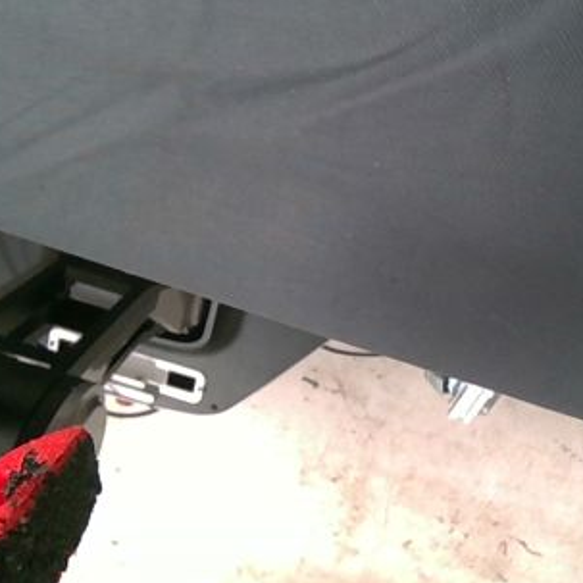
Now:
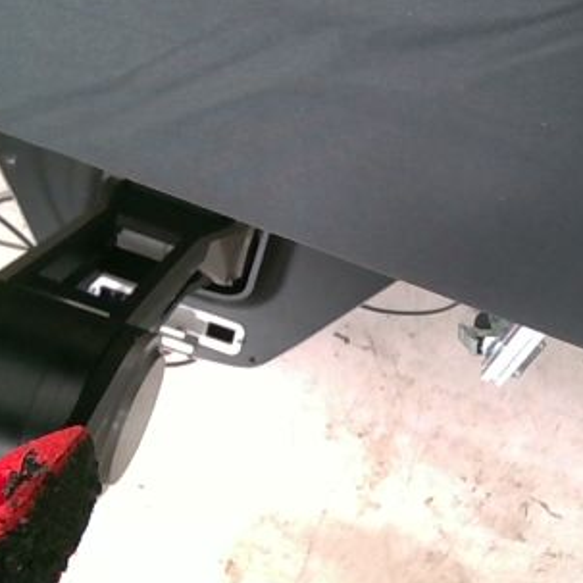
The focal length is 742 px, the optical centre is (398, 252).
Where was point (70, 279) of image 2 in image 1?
[16, 333]
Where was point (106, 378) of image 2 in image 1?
[41, 429]
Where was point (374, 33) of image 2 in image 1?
[210, 86]
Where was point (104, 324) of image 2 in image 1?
[42, 375]
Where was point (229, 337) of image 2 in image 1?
[190, 385]
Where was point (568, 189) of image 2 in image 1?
[409, 224]
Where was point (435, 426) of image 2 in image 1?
[409, 467]
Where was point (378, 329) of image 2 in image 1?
[345, 372]
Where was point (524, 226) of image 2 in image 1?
[373, 261]
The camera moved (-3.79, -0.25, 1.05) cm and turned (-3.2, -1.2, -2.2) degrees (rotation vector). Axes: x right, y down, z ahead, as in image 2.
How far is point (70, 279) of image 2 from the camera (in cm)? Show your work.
Match in image 1: (16, 333)
Lens distortion: small
Without the rotation = (16, 333) rotated by (3.2, 1.2, 2.2) degrees = (35, 276)
Shift in x = 35 − 70 = -35 px
Pixels from centre = 35 − 398 = -363 px
Depth = (focal length × move right − pixels from centre × move ahead) / shift = (742 × (-3.79) − (-363) × 1.05) / (-35) = (-2812.18 − (-381.15)) / (-35) = -2431.03 / (-35) = 69.5 cm
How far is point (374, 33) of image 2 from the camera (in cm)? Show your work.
Match in image 1: (210, 86)
Lens distortion: small
Without the rotation = (210, 86) rotated by (3.2, 1.2, 2.2) degrees = (231, 36)
Shift in x = 231 − 374 = -143 px
Pixels from centre = 231 − 398 = -167 px
Depth = (focal length × move right − pixels from centre × move ahead) / shift = (742 × (-3.79) − (-167) × 1.05) / (-143) = (-2812.18 − (-175.35)) / (-143) = -2636.83 / (-143) = 18.4 cm
